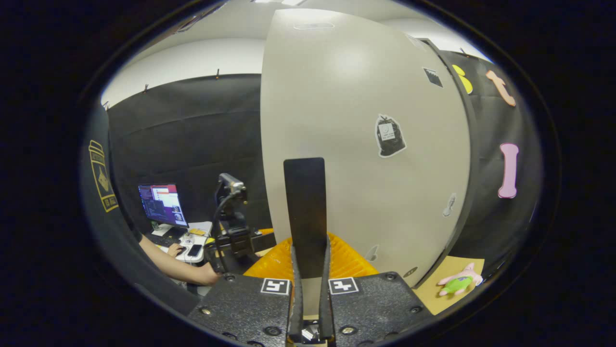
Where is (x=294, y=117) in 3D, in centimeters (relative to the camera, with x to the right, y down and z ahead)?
(-1.4, -6.2, 13.2)

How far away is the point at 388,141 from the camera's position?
0.141 meters

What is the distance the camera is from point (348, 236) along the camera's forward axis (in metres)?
0.153

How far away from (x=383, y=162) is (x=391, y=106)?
0.239ft

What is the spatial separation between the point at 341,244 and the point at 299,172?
7.6 cm

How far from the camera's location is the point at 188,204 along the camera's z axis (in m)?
0.850

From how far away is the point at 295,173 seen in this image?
4.47 inches

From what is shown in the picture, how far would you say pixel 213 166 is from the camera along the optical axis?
32.77 inches

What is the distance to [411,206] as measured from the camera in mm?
146

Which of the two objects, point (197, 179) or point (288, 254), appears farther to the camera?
point (197, 179)

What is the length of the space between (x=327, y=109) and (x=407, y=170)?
0.111m

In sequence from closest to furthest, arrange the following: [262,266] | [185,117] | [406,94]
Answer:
[262,266], [406,94], [185,117]

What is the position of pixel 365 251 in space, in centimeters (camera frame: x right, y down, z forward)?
(6.6, 9.9, 15.4)

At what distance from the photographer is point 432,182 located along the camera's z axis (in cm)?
14.1

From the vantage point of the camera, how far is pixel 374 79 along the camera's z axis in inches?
5.18

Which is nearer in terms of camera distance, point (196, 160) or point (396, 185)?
point (396, 185)

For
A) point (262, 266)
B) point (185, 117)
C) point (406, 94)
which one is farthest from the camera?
point (185, 117)

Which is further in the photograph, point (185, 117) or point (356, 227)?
point (185, 117)

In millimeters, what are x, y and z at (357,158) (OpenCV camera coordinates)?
(47, -20, 144)

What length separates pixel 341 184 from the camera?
0.148 m

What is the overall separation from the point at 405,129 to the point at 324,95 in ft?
0.316

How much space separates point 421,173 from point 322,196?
0.395 ft

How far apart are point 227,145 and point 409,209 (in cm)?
92.8
